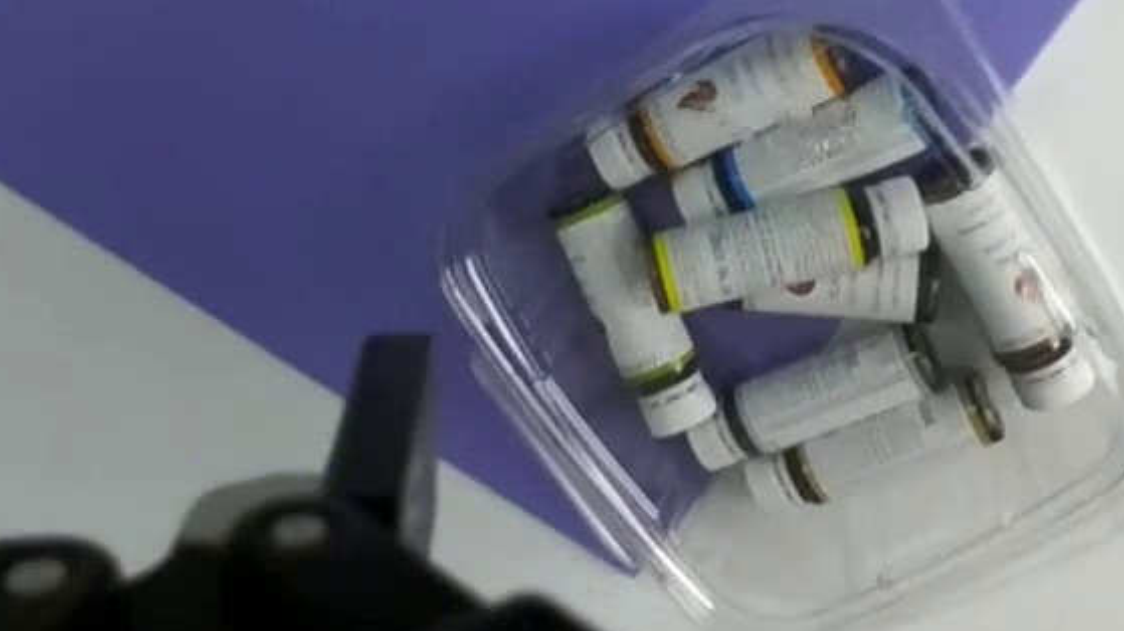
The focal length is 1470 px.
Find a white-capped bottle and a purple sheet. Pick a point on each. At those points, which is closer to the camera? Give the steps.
White-capped bottle: pixel (809, 236), depth ≈ 41.7 cm
Purple sheet: pixel (256, 115), depth ≈ 48.0 cm
Compare the depths: 41.7 < 48.0
Answer: white-capped bottle
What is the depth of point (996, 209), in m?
0.414
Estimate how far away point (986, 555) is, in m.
0.467
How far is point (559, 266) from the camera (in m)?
0.462
